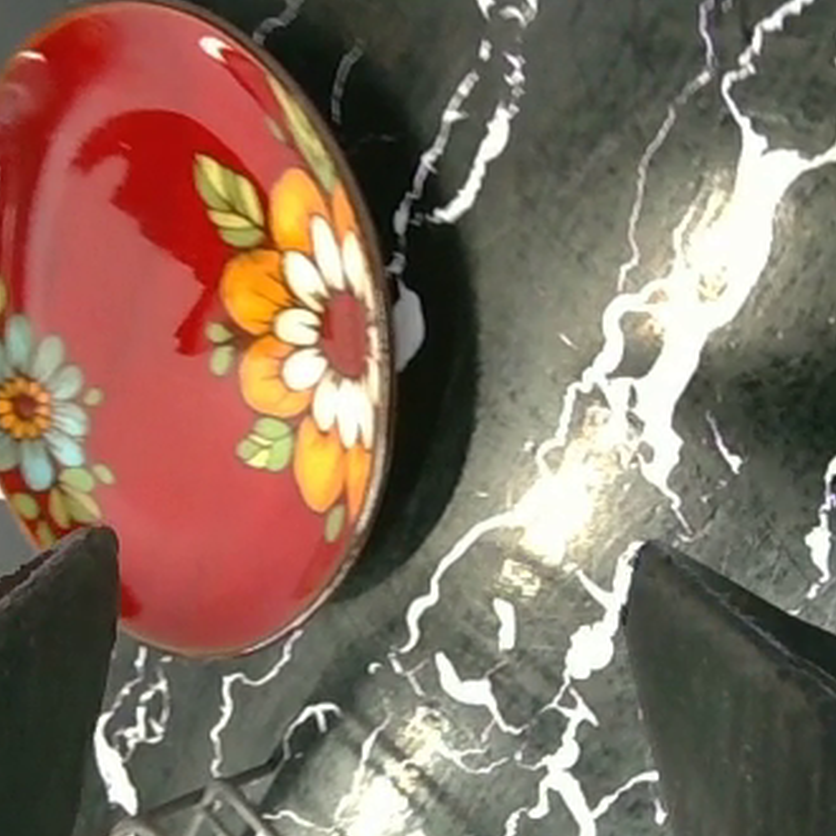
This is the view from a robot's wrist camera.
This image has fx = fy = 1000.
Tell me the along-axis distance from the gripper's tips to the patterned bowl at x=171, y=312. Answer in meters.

0.099m

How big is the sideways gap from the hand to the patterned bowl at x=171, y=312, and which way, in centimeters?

left 4.9cm

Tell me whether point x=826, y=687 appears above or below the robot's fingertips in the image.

below

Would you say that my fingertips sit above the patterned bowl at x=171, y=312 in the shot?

no

